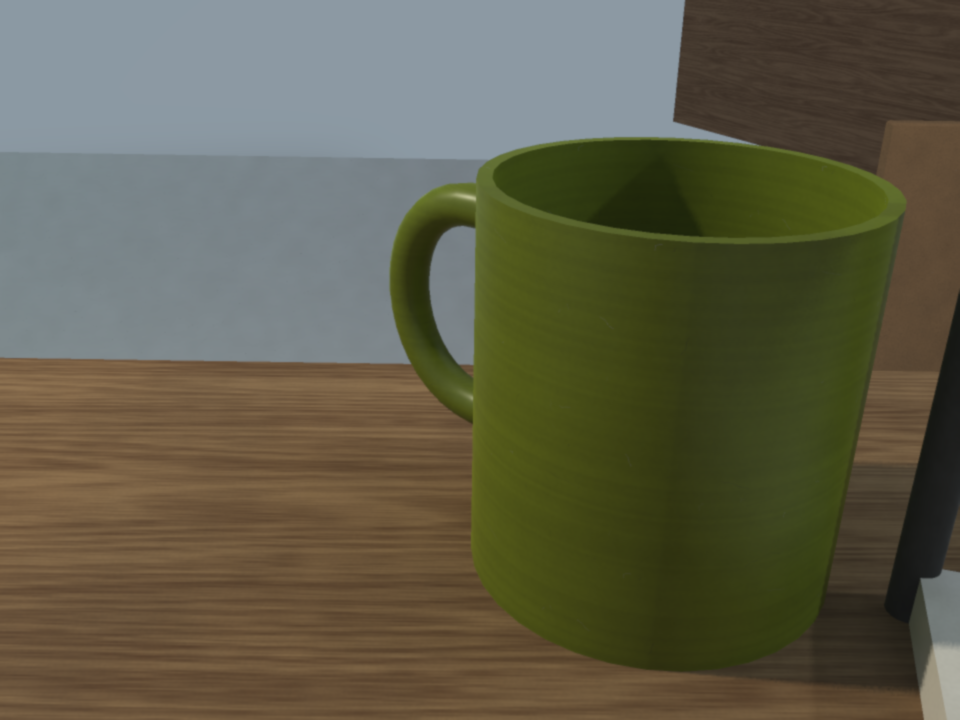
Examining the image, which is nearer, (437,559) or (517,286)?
(517,286)

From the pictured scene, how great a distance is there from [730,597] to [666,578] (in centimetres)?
1.3

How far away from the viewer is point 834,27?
4.488 m

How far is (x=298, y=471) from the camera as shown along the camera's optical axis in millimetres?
244

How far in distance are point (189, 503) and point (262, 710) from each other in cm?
7.3

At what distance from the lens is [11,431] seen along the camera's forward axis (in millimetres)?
260

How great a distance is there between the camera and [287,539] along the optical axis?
0.217 metres

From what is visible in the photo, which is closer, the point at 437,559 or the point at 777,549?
the point at 777,549

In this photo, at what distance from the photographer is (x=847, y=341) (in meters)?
0.161

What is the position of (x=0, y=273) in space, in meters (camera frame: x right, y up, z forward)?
(-1.543, 0.278, 3.082)

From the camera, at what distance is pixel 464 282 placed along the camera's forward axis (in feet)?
10.082

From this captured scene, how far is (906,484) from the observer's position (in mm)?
242

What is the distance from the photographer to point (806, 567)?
0.181 meters

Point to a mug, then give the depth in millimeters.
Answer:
[658, 384], 157 millimeters

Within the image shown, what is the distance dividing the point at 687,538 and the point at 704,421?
0.023 metres

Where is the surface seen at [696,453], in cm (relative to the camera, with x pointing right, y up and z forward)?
(3.6, -1.6, 16.1)

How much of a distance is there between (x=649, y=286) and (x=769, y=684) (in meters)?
0.082
